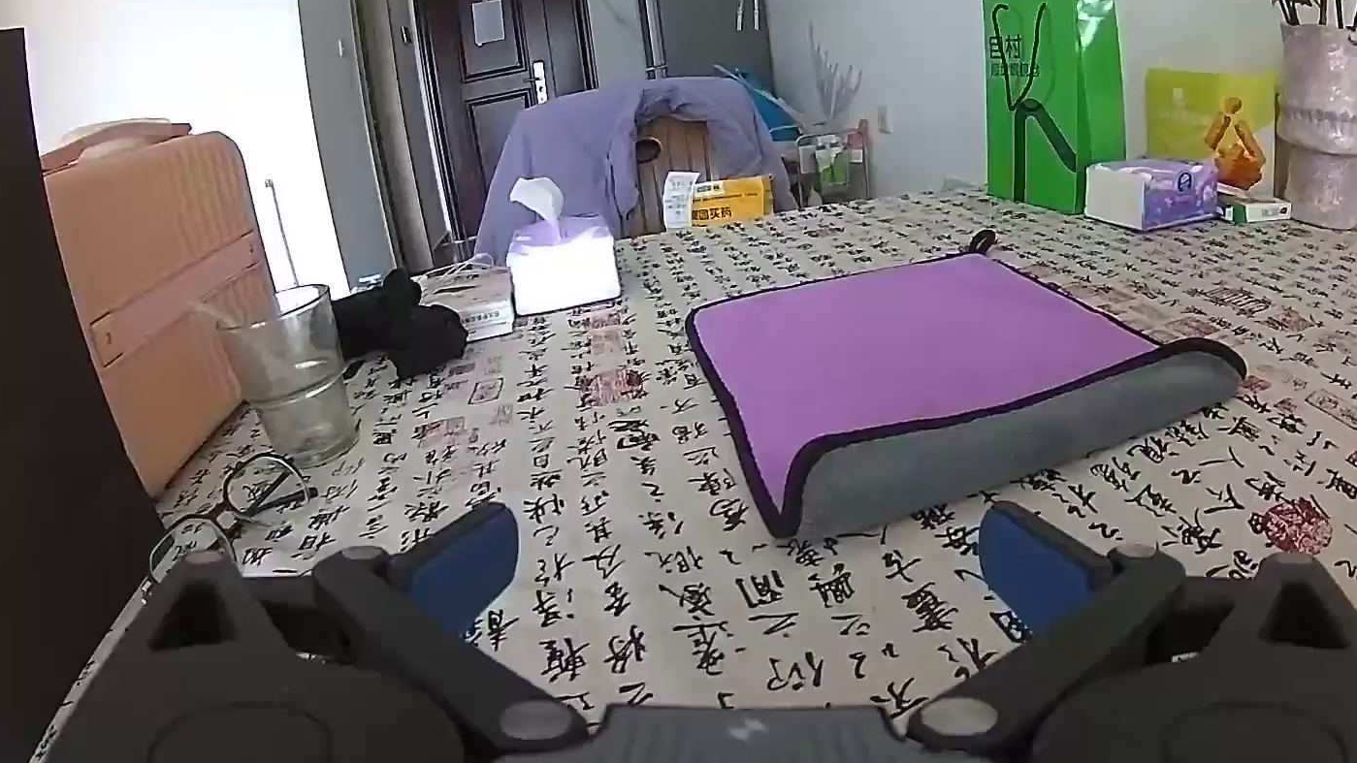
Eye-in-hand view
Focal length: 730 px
As seen in the photo, which lies farther from the camera: the green bag or the tissue box @ (562, 265)?
A. the green bag
B. the tissue box
A
gripper aperture needed for the tissue box @ (562, 265)?
A. 784 mm
B. 100 mm
C. 199 mm
D. 395 mm
B
